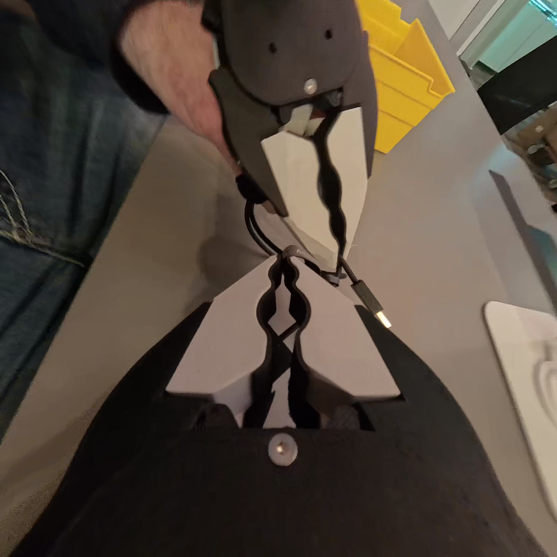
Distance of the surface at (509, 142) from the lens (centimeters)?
Depth: 296.5 cm.

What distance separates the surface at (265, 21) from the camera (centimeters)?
Somewhere near 10.6 cm.

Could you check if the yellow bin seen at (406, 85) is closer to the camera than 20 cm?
nope

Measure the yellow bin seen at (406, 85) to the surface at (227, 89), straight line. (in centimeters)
About 28.7 cm, straight-line.

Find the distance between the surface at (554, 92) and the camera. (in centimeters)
Roughly 76.6 cm.

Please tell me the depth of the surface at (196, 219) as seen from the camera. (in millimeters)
Somewhere near 216 mm.

